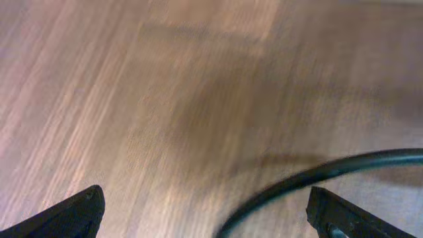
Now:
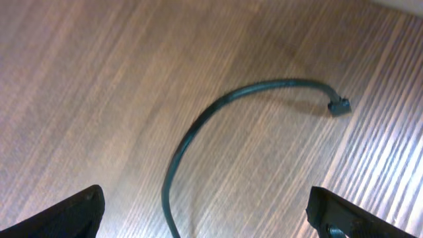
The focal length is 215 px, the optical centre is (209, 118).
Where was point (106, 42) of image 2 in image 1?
[58, 134]
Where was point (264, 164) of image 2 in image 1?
out of view
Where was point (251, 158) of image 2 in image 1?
out of view
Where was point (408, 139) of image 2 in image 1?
out of view
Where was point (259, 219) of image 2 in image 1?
out of view
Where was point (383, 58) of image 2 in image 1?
out of view
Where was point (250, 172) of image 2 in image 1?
out of view
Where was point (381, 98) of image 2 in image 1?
out of view
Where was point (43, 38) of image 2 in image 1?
out of view
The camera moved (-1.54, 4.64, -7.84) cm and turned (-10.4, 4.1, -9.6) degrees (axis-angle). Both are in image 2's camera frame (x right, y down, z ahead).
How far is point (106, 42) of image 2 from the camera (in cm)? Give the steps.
Match in image 1: (58, 134)
Lens distortion: small
Without the rotation = (58, 134) rotated by (10.4, -4.1, 9.6) degrees = (34, 66)
Parallax in x = 34 - 106 = -72 px
Pixels from centre = 34 - 209 = -175 px
Depth = (focal length × move right - pixels from centre × move ahead) / parallax = (215 × (-1.54) - (-175) × (-7.84)) / (-72) = (-331.1 - 1372) / (-72) = -1703.1 / (-72) = 23.7 cm
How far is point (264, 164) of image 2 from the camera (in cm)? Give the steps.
Match in image 1: out of view, so can't triangulate
Estimated depth ≈ 19.7 cm
